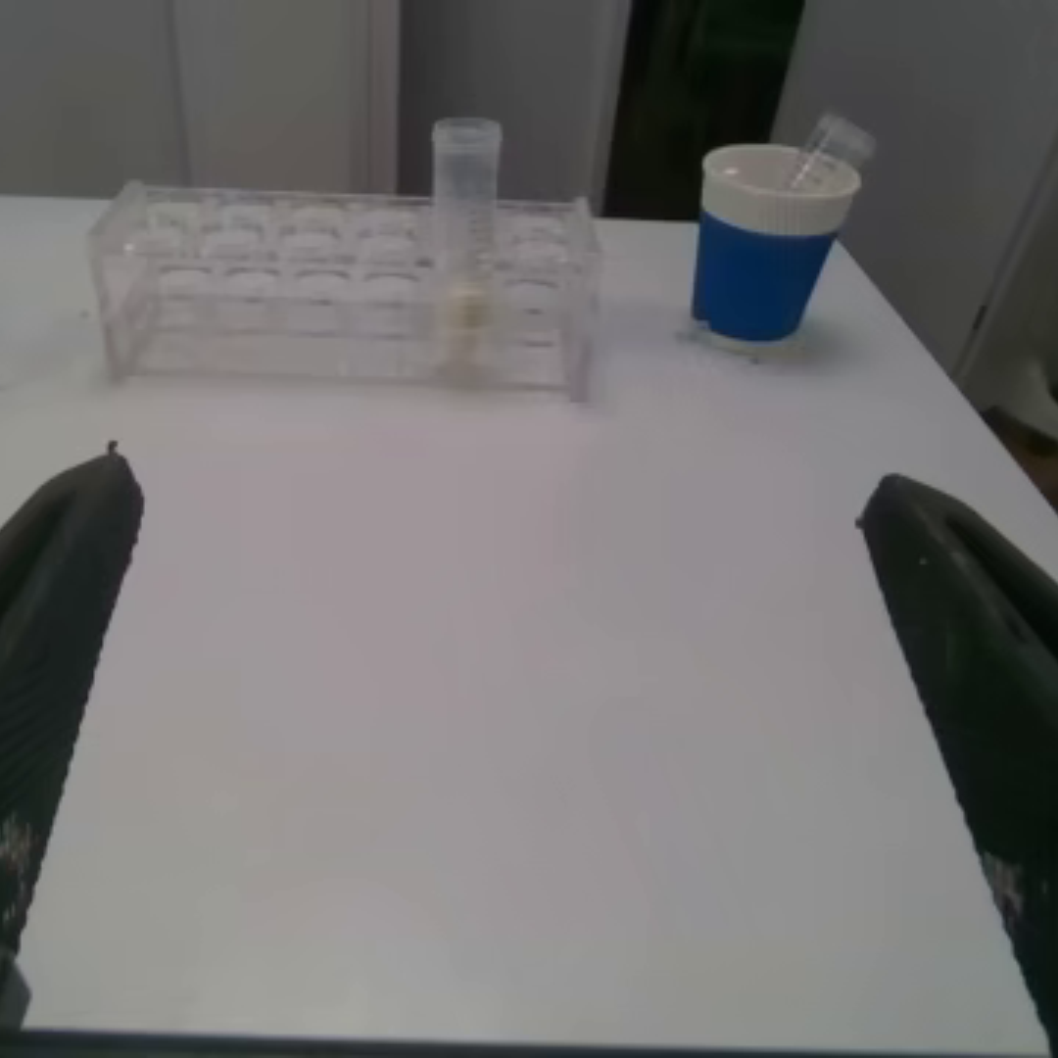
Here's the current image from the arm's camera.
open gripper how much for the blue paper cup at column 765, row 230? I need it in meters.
Around 0.062 m.
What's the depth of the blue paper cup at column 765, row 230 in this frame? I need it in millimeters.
Around 471 mm.
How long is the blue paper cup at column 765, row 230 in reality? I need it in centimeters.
Around 10.2 cm.
